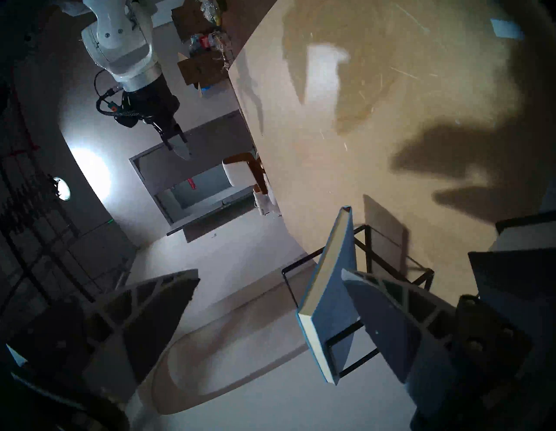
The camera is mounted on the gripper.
I want to know how far the blue book located at x=328, y=304 is from the camera. I need it in cm. Round it. Roughly 18 centimetres.
I want to know how far the spot at pixel x=267, y=188 is from the camera. I need it in cm. Round it. Roughly 244 centimetres.
I want to know how far the spot at pixel x=177, y=244 is from the camera. I need it in cm. Round it. Roughly 358 centimetres.
I want to know how far the spot at pixel x=380, y=215 is from the camera. I need it in cm. Round it. Roughly 26 centimetres.
I want to know how far the spot at pixel x=446, y=116 is from the camera. I need it in cm. Round it. Roughly 13 centimetres.
I want to know how far the spot at pixel x=204, y=357 is from the camera. I need it in cm. Round it. Roughly 158 centimetres.
the depth at the spot at pixel x=289, y=378, in cm? Round it. Roughly 109 centimetres.
